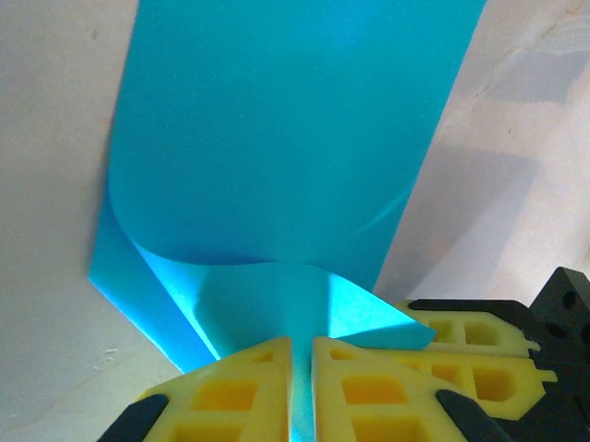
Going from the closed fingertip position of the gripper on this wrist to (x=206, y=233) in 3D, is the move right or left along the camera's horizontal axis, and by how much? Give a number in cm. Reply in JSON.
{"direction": "left", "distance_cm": 2.1}

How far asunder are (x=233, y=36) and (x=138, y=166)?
31mm

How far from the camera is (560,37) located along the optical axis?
18.5 cm

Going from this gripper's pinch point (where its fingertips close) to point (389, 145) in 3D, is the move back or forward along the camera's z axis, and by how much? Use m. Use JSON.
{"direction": "forward", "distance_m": 0.022}

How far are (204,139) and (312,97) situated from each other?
3.1 centimetres

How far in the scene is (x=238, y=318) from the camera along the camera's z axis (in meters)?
0.088

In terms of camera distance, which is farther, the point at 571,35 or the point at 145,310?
the point at 571,35

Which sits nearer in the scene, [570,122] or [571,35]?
[571,35]

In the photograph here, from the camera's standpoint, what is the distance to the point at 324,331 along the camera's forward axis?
0.350 feet

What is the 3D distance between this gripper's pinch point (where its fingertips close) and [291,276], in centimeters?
2.1

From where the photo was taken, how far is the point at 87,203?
62 mm

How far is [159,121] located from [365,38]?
59 millimetres

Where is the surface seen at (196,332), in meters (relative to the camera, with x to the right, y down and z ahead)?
(-0.023, 0.026, 0.085)

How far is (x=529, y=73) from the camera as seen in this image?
17.4cm

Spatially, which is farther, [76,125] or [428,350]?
[428,350]

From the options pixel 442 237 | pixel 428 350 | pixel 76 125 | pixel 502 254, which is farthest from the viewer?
pixel 502 254

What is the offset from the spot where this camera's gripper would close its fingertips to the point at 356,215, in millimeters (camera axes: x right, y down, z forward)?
(18, -36, 22)

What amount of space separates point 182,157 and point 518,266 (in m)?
0.298

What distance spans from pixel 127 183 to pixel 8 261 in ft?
0.071

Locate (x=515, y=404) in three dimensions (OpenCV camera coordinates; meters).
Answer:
(0.056, 0.047, 0.091)

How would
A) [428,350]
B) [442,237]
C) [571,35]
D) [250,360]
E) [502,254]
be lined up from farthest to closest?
[502,254] → [571,35] → [442,237] → [428,350] → [250,360]

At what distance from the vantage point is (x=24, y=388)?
0.212 ft

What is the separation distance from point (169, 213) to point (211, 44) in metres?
0.033

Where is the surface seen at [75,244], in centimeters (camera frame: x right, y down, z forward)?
(-3.8, 0.4, 6.3)

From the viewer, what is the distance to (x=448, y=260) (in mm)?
181

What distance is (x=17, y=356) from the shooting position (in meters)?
0.062

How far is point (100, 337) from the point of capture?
0.233 ft
